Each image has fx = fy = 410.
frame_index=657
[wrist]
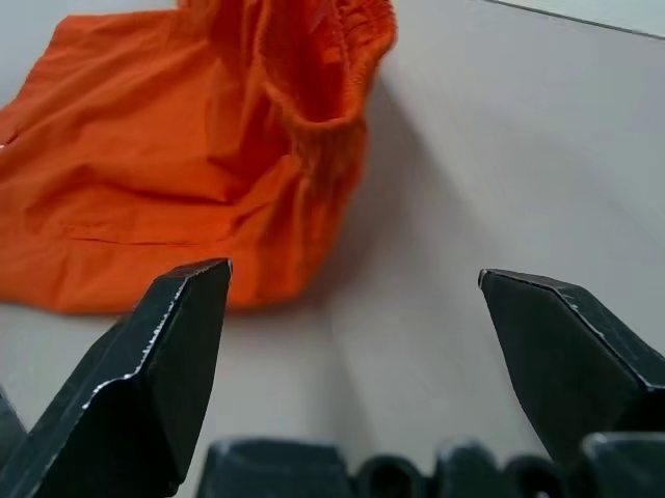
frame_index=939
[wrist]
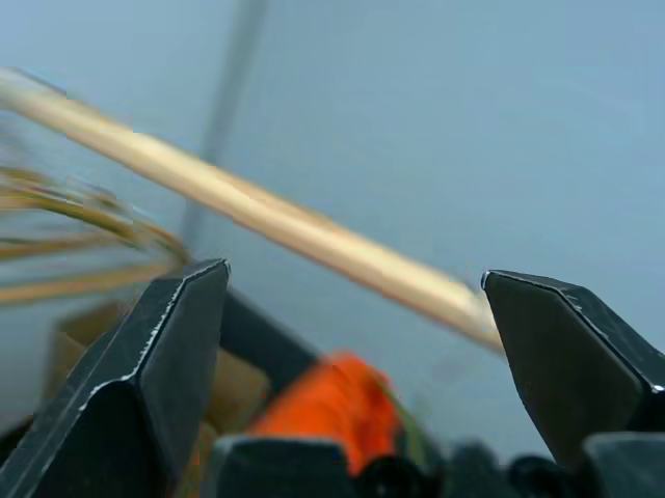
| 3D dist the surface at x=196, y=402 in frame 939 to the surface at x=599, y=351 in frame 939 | 0.07 m |
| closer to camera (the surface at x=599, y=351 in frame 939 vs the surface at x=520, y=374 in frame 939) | The surface at x=599, y=351 in frame 939 |
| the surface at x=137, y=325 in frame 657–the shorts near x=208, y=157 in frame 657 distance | 0.16 m |
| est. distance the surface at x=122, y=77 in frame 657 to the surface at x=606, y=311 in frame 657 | 0.33 m |
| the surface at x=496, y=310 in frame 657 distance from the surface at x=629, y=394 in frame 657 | 0.04 m |
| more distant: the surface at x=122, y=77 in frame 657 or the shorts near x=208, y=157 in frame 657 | The surface at x=122, y=77 in frame 657 |
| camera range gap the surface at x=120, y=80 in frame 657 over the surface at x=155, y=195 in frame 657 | 0.08 m |
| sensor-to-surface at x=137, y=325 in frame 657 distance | 0.06 m |
